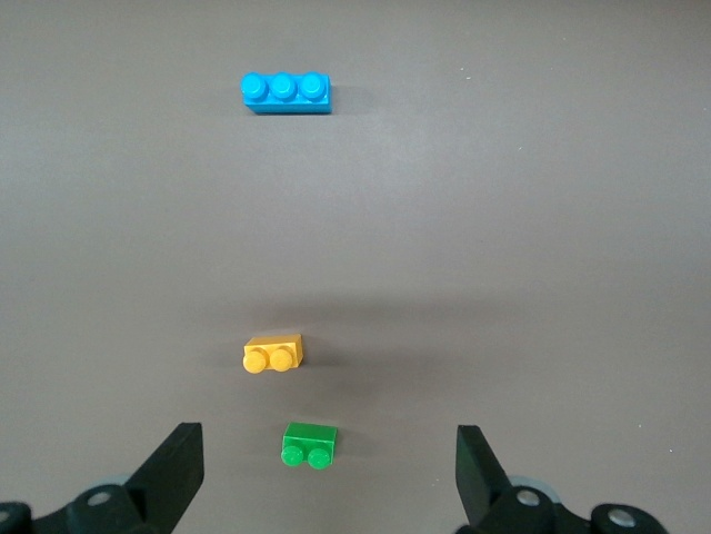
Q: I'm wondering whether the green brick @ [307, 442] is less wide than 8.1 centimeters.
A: Yes
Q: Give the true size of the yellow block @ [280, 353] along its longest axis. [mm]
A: 65
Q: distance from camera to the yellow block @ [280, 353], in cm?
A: 50
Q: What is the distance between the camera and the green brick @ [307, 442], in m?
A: 0.52
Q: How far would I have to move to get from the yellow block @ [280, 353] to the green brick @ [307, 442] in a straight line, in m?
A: 0.12
